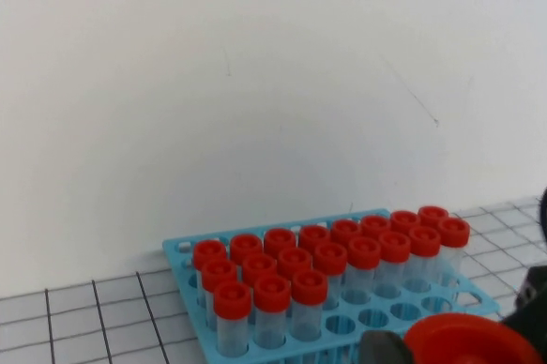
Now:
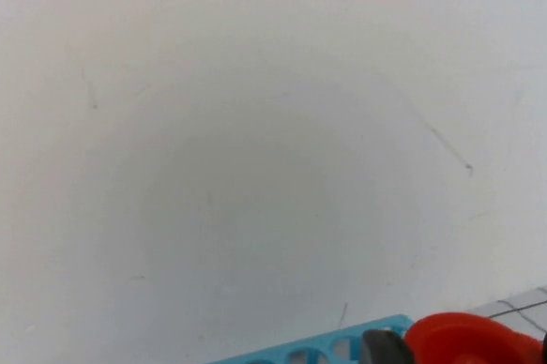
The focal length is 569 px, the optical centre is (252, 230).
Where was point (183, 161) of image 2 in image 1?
[267, 109]
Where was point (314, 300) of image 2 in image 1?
[333, 198]
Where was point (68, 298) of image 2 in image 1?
[198, 182]
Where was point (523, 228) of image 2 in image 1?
[471, 164]
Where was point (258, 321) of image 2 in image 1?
[299, 207]
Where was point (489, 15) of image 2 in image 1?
[453, 29]
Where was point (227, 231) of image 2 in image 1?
[287, 151]
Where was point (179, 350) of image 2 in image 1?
[253, 220]
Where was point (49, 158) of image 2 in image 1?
[200, 103]
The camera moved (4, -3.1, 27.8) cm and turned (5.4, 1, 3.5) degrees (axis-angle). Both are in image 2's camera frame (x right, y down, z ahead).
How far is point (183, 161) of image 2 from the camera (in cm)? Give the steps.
Match in image 1: (267, 109)
Lens distortion: small
With the camera's turn undone = (267, 109) rotated by (-5.4, -1, -3.5) degrees = (251, 164)
Parallax in x = 251 - 183 = 68 px
Pixels from centre = 251 - 252 = -1 px
Depth = (focal length * move right - pixels from centre * move ahead) / parallax = (569 * 4 - (-1) * 27.8) / 68 = (2276 - (-27.8)) / 68 = 2303.8 / 68 = 33.9 cm
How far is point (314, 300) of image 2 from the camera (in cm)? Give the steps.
Match in image 1: (333, 198)
Lens distortion: small
With the camera's turn undone = (333, 198) rotated by (-5.4, -1, -3.5) degrees = (322, 247)
Parallax in y = 247 - 300 = -53 px
Pixels from centre = 247 - 230 = 17 px
Depth = (focal length * move down - pixels from centre * move ahead) / parallax = (569 * (-3.1) - 17 * 27.8) / (-53) = (-1763.9 - 472.6) / (-53) = -2236.5 / (-53) = 42.2 cm
